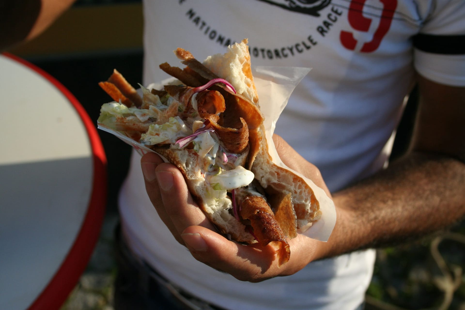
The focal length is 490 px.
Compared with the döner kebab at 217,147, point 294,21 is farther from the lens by 7.9 cm.
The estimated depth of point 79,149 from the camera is 48.5 cm.
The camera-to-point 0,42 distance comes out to 47.9 cm.
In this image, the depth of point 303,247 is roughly 36.4 cm.
